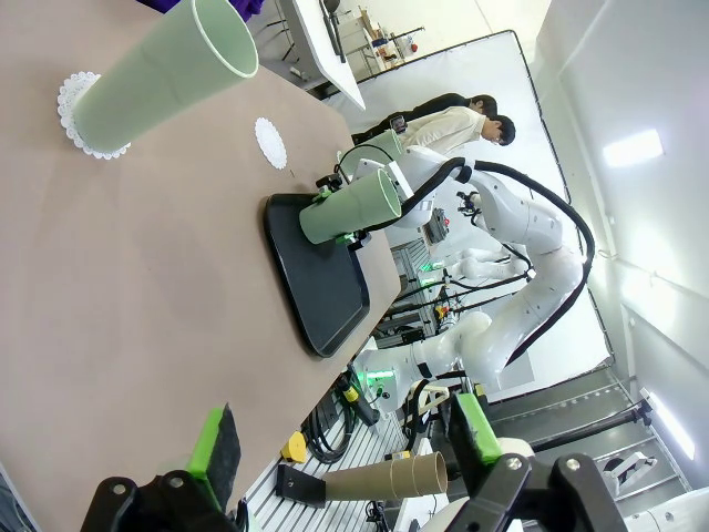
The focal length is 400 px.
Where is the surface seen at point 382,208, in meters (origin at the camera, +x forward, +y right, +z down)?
(0.630, 0.058, -0.104)

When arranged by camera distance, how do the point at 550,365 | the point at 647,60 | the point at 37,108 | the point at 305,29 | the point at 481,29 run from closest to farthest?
the point at 37,108 → the point at 305,29 → the point at 647,60 → the point at 550,365 → the point at 481,29

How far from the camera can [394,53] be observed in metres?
4.113

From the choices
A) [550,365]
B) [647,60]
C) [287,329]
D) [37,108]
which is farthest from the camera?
[550,365]

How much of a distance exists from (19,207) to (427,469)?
710 millimetres

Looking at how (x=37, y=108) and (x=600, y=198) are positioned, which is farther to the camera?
(x=600, y=198)

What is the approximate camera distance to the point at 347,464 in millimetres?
902

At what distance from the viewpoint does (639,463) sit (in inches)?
102.81

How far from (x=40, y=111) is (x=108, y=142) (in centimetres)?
6.9

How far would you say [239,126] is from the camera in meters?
0.608

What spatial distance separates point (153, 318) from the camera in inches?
12.58

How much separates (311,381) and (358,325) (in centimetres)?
28.5

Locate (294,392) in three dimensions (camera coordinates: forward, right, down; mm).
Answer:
(507, -68, 154)

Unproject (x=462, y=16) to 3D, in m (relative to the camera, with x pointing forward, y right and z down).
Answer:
(3.958, 1.378, -3.069)

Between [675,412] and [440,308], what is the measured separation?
3.385m

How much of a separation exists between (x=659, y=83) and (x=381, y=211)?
11.020ft

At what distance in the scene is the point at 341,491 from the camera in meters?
0.713

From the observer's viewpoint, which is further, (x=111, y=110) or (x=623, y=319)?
(x=623, y=319)

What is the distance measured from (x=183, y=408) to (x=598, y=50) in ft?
14.381

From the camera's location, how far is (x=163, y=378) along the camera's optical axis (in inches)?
12.12

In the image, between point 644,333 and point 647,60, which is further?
point 644,333

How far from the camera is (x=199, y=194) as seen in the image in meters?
0.444

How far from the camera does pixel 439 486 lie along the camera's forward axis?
64.2cm
